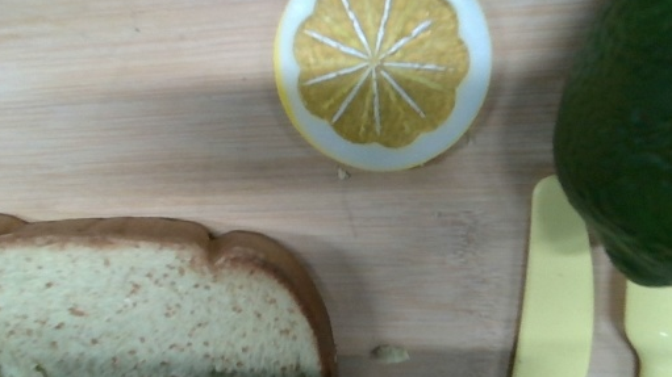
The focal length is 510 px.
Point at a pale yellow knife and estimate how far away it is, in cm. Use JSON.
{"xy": [555, 321], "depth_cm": 15.5}
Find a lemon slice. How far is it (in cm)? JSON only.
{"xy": [383, 41], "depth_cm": 13.6}
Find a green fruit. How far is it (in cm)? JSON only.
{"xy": [650, 116], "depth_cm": 8.7}
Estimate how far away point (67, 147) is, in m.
0.16
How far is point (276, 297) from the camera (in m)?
0.15
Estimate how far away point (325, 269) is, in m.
0.16
